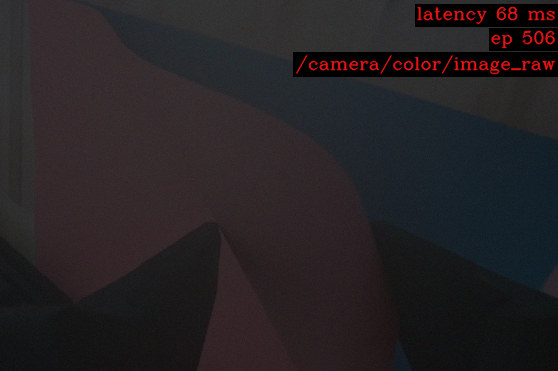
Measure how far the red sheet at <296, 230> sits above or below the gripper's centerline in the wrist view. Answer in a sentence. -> The TCP, moving up or down in the tool frame to center on the red sheet at <296, 230>, needs to go 0.5 centimeters up.
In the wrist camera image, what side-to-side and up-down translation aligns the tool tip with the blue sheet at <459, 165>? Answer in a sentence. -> Before approaching the blue sheet at <459, 165>, the arm must first move 6.3 centimeters right and 1.5 centimeters up.
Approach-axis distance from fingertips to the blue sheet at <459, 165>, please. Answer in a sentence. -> Looking down the gripper's axis, the fingertips are behind the blue sheet at <459, 165> by 2.9 centimeters.
